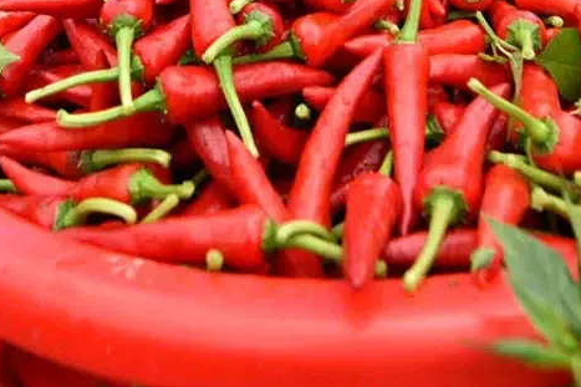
Could you figure out which of point (61, 142) and point (45, 334) is farther away?
Answer: Point (61, 142)
How far is the green pepper stem at pixel (113, 112) from me, looking through this camera? A rough figure will do. Say it as you would aloud.
Answer: Fifty-two centimetres
Estimate the distance from the camera to the pile of red chili peppers at pixel (352, 93). A rough figure will do. Say it as you would aloud.
Answer: Fifty-four centimetres
Which is nearer to the camera, would you say: point (143, 305) or point (51, 1)?
Answer: Point (143, 305)
Give me the direct distance from the green pepper stem at pixel (113, 112) to the pile of red chili peppers at pixel (352, 93). A rough figure will do. Say it as you would aloud.
Answer: Ten centimetres
